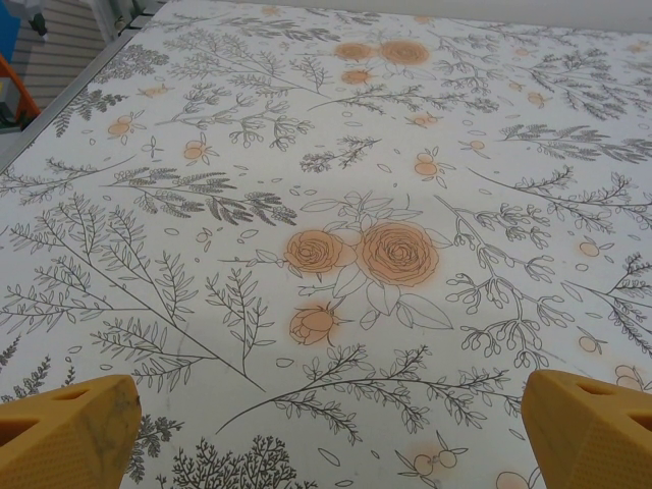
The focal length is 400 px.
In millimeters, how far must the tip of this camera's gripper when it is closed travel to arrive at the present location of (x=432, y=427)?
75

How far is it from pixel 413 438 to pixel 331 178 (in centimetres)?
14.1

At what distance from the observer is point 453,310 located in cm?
17.8

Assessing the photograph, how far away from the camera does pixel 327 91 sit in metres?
0.287

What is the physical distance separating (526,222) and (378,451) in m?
0.140

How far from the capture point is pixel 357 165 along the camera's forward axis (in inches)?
9.35

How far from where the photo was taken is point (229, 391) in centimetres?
15.6

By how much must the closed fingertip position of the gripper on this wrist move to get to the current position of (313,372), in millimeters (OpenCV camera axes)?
(-5, 16, 68)

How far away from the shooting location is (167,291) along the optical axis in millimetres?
184

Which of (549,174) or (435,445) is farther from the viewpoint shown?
(549,174)

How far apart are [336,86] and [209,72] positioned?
98mm

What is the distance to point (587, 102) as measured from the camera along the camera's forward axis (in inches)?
11.01

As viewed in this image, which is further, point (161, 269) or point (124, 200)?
point (124, 200)

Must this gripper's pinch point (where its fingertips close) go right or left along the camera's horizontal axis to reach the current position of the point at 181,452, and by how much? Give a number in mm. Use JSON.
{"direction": "left", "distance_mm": 52}

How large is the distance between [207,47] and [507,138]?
242mm

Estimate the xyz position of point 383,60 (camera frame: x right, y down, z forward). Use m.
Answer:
(0.049, -0.145, 0.313)

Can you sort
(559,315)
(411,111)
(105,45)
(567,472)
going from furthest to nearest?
(105,45)
(411,111)
(559,315)
(567,472)

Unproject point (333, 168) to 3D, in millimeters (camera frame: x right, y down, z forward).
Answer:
(7, -45, 236)

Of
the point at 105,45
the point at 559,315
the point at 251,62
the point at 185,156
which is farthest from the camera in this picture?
the point at 105,45

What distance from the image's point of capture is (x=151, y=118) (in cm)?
26.6

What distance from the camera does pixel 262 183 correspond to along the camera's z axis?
0.227 m

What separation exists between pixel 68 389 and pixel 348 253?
135 millimetres

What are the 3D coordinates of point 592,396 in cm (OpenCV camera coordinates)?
(5.1, 2.9, 7.4)

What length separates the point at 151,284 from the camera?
0.611 feet

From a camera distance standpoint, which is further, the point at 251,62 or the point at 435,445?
the point at 251,62

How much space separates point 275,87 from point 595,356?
9.86 inches

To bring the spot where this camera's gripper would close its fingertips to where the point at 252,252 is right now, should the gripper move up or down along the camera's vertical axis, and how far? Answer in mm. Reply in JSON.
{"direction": "up", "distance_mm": 31}
